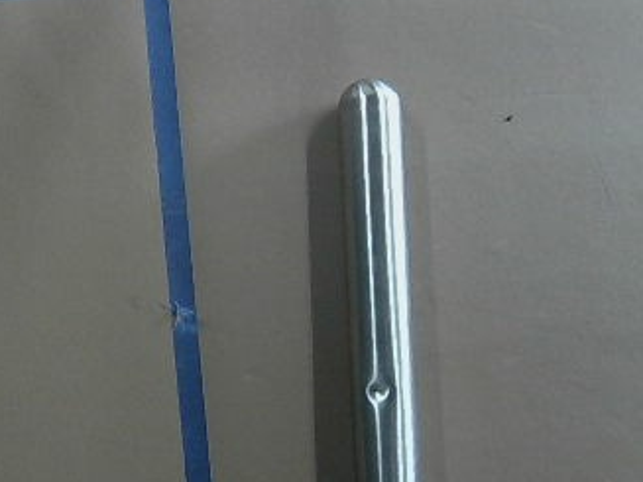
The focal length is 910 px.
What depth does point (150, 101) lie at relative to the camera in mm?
353

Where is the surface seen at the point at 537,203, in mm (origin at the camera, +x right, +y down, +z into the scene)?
(86, -15, 376)

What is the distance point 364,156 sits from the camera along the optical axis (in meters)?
0.354

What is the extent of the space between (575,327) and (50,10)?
24.2 centimetres

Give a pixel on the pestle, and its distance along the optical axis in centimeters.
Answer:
(384,368), 34.7 centimeters

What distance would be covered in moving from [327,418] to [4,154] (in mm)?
162

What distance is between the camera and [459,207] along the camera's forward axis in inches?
14.62

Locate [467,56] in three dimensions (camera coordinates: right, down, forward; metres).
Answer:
(0.058, -0.074, 0.373)

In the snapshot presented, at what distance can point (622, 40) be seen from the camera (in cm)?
38.3

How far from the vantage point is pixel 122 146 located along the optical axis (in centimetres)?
35.1

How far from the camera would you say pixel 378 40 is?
36.8cm

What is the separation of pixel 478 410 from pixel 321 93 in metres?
0.141

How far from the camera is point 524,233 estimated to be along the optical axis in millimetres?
375

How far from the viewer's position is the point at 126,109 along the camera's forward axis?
1.155ft

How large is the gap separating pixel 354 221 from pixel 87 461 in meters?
0.139

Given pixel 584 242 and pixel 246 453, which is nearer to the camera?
pixel 246 453
